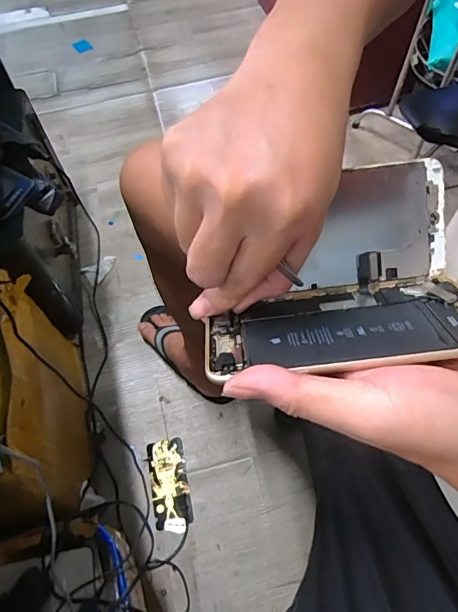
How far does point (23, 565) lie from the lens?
56.1cm

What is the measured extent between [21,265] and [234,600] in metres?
0.665

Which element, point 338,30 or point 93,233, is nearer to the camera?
point 338,30

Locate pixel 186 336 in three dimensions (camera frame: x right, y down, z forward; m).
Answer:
(-0.072, 0.052, 0.735)

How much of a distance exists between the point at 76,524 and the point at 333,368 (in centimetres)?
51.9

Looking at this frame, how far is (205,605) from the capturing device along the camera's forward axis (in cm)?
72.5

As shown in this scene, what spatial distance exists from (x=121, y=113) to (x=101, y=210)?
0.399 m

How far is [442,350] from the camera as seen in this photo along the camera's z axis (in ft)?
0.713

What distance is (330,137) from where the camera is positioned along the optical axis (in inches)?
8.16

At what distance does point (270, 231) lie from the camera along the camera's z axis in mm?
202

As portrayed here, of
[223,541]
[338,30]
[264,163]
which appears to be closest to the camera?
[264,163]

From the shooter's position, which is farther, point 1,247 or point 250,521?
point 250,521

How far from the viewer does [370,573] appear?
313 mm

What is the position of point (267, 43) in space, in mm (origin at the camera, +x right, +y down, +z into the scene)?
(20, -136, 224)

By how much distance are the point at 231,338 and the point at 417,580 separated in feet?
0.732

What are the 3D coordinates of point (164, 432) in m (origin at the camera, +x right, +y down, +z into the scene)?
(-0.129, 0.253, 0.870)

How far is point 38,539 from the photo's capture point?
57.0 cm

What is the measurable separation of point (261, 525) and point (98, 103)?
51.44 inches

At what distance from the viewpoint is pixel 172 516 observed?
31.35 inches

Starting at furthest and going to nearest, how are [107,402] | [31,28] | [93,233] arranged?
[31,28]
[93,233]
[107,402]

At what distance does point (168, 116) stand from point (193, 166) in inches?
50.34

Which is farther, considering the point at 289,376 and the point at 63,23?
the point at 63,23

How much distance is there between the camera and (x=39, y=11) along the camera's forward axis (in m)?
1.736
